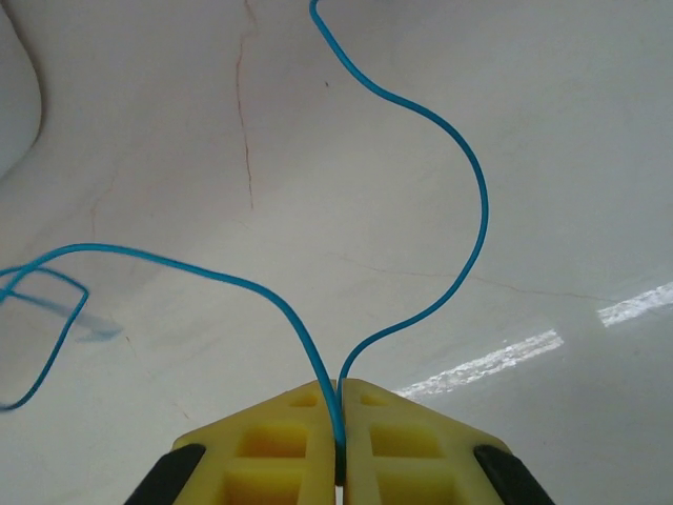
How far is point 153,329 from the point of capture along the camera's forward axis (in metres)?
0.234

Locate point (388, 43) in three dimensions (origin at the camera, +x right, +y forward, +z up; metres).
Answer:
(0.020, 0.156, 0.079)

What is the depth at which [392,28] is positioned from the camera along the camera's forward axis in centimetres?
15.4

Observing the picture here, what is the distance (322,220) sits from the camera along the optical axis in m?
0.183

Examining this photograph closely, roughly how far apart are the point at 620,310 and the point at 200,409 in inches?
8.42

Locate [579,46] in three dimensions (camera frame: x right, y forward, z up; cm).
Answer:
(8.2, 13.6, 6.8)

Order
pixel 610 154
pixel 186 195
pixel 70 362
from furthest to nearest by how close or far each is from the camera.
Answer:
pixel 70 362, pixel 186 195, pixel 610 154

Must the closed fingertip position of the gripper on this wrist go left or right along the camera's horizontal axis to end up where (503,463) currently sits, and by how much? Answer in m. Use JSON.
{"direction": "right", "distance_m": 0.023}

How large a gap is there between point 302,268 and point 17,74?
0.168m

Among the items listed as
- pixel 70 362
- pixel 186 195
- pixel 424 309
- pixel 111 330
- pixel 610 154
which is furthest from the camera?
pixel 70 362

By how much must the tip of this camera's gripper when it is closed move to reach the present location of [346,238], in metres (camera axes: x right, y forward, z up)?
(0.004, 0.087, 0.040)

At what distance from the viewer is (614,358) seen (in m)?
0.156

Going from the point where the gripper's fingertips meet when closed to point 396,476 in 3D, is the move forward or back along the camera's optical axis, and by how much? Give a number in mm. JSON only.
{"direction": "back", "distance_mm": 35}

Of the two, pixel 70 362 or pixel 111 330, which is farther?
pixel 70 362

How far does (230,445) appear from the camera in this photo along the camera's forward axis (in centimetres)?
6.4

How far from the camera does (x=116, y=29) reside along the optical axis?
0.194m

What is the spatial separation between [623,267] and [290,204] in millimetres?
132

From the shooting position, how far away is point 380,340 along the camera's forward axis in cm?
18.7

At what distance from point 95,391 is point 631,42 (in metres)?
0.326

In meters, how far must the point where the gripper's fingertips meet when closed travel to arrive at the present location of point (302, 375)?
0.118

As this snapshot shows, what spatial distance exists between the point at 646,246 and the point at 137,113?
224 millimetres

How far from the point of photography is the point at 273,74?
17.4 centimetres

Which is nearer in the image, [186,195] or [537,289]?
[537,289]

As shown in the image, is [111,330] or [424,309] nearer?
[424,309]

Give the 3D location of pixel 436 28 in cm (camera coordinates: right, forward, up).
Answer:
(3.7, 14.9, 8.1)

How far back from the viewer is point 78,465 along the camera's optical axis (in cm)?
29.3

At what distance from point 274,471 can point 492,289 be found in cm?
12.9
